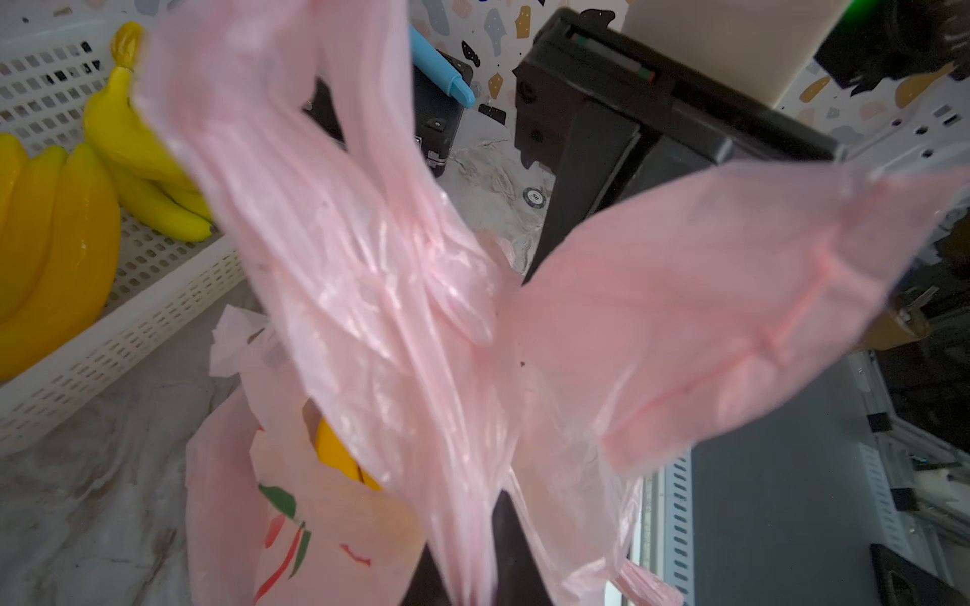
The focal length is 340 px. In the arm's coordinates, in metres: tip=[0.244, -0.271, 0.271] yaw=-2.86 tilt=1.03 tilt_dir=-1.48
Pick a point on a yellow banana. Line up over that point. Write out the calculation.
Yellow banana: at (143, 198)
Spot straight below the gripper: (394, 524)
Error right in the image ~ -0.267 m
Error up in the image ~ 0.246 m
Image right, in the arm's axes = (cos(yaw), sin(yaw)) = (cos(-2.86), sin(-2.86)) = (-0.961, -0.278)
Image up, in the arm's axes = (-sin(yaw), cos(yaw)) = (0.278, -0.961)
Move = error right * image right + error up * image up = -0.267 * (-0.961, -0.278) + 0.246 * (0.278, -0.961) = (0.325, -0.162) m
Target = tip + move = (0.244, -0.271) + (0.325, -0.162) = (0.569, -0.433) m
Length of the move = sqrt(0.325**2 + (-0.162)**2) = 0.363 m
Lined up to begin with (within 0.02 m)? 0.363 >= 0.02, so no
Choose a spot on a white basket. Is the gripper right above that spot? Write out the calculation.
White basket: at (173, 276)
Spot straight below the gripper: (394, 524)
Error right in the image ~ -0.180 m
Error up in the image ~ 0.138 m
Image right, in the arm's axes = (cos(yaw), sin(yaw)) = (cos(-2.86), sin(-2.86)) = (-0.961, -0.278)
Image up, in the arm's axes = (-sin(yaw), cos(yaw)) = (0.278, -0.961)
Move = error right * image right + error up * image up = -0.180 * (-0.961, -0.278) + 0.138 * (0.278, -0.961) = (0.211, -0.083) m
Target = tip + move = (0.244, -0.271) + (0.211, -0.083) = (0.455, -0.354) m
Length of the move = sqrt(0.211**2 + (-0.083)**2) = 0.227 m
Lined up (within 0.02 m)? 0.227 >= 0.02, so no
